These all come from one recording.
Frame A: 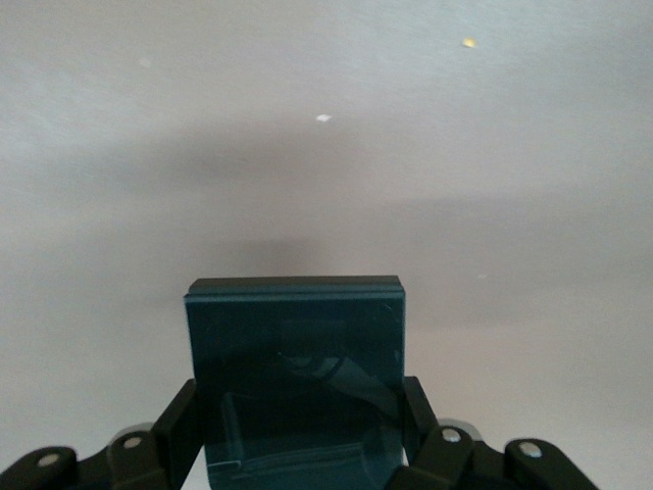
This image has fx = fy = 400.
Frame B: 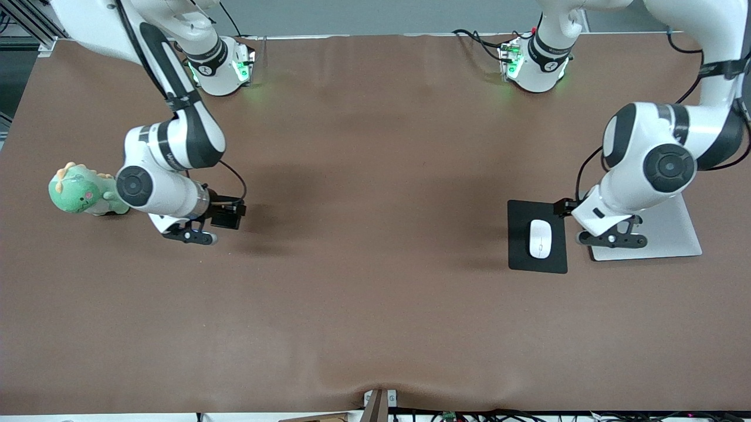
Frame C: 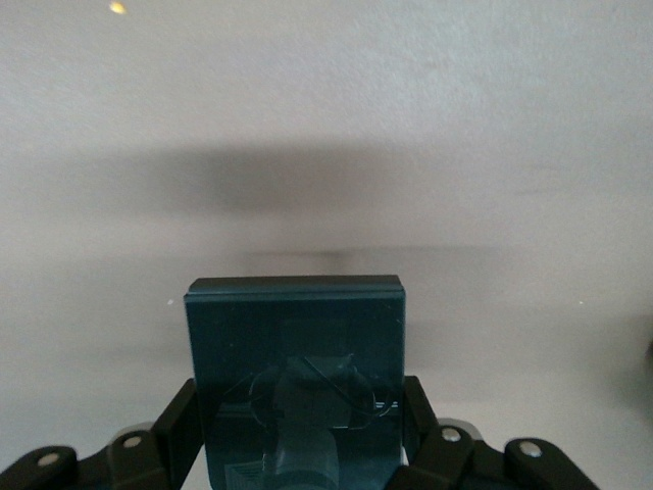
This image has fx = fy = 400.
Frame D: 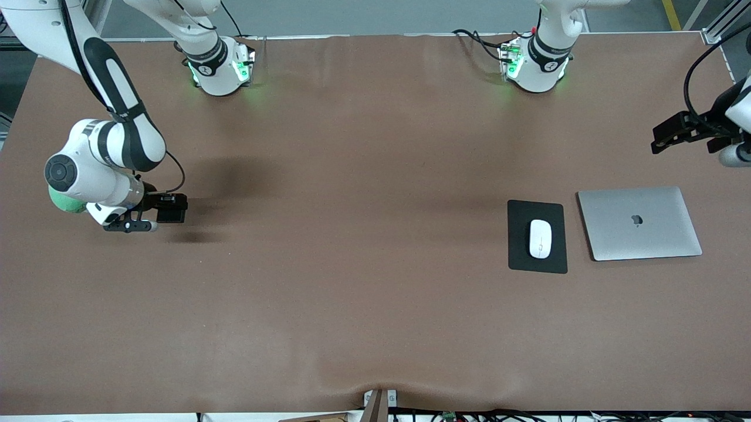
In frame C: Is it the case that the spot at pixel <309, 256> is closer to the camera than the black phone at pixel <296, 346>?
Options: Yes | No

No

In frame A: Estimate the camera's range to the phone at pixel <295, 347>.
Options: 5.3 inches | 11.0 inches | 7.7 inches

5.3 inches

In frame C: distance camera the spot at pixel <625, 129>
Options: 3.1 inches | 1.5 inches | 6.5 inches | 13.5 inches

6.5 inches

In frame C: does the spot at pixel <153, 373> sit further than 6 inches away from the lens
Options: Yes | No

Yes

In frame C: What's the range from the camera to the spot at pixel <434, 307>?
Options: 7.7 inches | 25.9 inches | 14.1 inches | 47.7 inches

7.7 inches

